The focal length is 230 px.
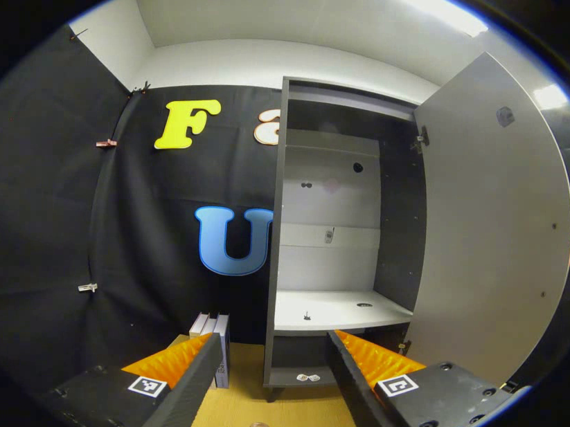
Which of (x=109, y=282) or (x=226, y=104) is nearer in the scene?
(x=109, y=282)

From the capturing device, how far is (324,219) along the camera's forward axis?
72.8 cm

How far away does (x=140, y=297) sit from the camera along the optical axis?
749 millimetres

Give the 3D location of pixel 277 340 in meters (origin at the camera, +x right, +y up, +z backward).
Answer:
(-0.021, -0.506, -0.660)

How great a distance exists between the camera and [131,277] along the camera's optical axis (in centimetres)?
74.8

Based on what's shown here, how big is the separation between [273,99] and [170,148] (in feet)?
1.828

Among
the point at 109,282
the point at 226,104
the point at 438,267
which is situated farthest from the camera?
the point at 226,104

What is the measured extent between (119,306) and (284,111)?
3.511 feet

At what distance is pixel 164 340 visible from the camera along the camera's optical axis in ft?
2.448

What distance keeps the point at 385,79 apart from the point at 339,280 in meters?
1.396

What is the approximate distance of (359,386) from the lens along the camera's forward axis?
0.067 metres

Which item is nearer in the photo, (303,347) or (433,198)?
(433,198)

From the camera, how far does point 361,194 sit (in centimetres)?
75.0

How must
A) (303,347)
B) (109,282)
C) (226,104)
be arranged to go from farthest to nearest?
1. (226,104)
2. (109,282)
3. (303,347)

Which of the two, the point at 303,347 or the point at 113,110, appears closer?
the point at 303,347

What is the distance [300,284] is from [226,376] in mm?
420

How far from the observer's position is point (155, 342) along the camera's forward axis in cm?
73.6

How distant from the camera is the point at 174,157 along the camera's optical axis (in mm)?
846

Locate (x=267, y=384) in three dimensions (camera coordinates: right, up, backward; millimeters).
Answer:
(-38, -511, -419)

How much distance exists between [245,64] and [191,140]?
25.46 inches

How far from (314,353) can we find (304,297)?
0.232 meters

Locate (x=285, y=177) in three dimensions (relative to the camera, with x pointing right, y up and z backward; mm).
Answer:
(3, 137, -734)

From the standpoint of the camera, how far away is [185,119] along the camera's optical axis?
2.846 ft
